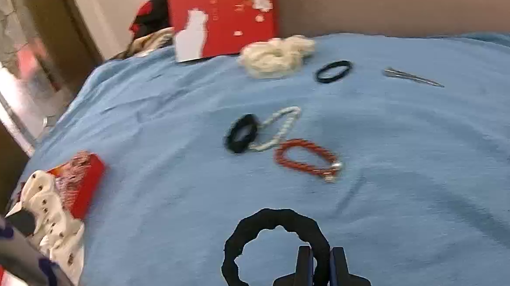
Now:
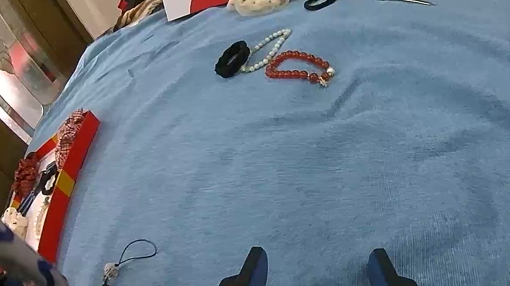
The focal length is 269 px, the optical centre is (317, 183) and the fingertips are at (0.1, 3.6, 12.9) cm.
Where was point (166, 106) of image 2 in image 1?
[174, 171]
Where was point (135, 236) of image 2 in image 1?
out of view
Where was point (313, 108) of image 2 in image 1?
[318, 207]
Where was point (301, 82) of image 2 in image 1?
[308, 175]
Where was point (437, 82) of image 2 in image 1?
[435, 189]
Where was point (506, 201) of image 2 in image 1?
out of view
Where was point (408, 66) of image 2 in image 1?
[410, 167]
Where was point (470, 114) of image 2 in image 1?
[461, 223]
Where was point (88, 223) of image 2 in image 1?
[96, 278]
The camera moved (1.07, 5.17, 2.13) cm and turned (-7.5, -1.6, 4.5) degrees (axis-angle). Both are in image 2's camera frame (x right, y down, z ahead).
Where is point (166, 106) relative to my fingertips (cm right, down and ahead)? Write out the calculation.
Same point in image 1: (174, 171)
Lens distortion: too large to triangulate
Depth by eye ≈ 27.3 cm
Right of the camera ≈ -17.9 cm
Down from the camera ≈ -9.2 cm
Offset = (right, down, depth) - fingertips = (-17.9, -9.2, 27.3) - (0.1, 3.6, 12.9) = (-18.0, -12.8, 14.4) cm
Between the fingers? no
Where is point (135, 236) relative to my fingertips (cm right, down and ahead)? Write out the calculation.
Same point in image 1: out of view, so can't triangulate
Depth by eye ≈ 18.7 cm
Right of the camera ≈ -15.5 cm
Down from the camera ≈ 4.5 cm
Offset = (right, down, depth) - fingertips = (-15.5, 4.5, 18.7) - (0.1, 3.6, 12.9) = (-15.6, 0.9, 5.8) cm
Between the fingers? no
